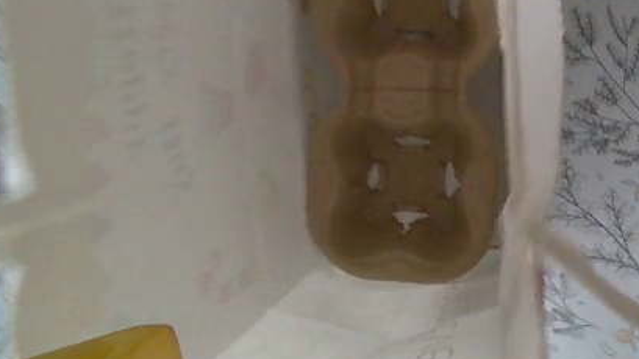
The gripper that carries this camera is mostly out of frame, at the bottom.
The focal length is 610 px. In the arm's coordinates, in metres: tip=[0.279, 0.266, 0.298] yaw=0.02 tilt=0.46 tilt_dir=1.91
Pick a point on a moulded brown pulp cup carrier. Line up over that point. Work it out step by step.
Moulded brown pulp cup carrier: at (406, 158)
Going straight down, the gripper lands at: (478, 181)
Error right in the image ≈ -0.046 m
Error up in the image ≈ 0.011 m
Image right, in the arm's axes = (cos(yaw), sin(yaw)) = (cos(0.02), sin(0.02)) = (1.000, 0.020)
Image up, in the arm's axes = (-sin(yaw), cos(yaw)) = (-0.020, 1.000)
Move = error right · image right + error up · image up = -0.046 · (1.000, 0.020) + 0.011 · (-0.020, 1.000) = (-0.046, 0.010) m
Target = tip + move = (0.279, 0.266) + (-0.046, 0.010) = (0.233, 0.276) m
Length of the move = √((-0.046)² + 0.010²) = 0.047 m
Lined up to begin with (within 0.02 m)? 0.047 ≥ 0.02, so no
